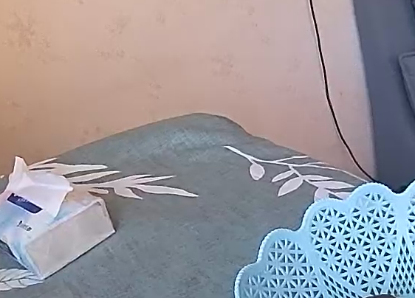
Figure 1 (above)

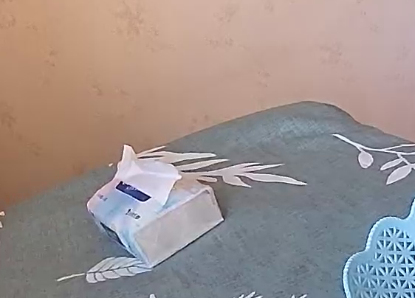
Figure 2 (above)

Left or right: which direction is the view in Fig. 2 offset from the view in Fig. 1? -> left
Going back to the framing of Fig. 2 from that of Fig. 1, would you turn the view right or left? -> left
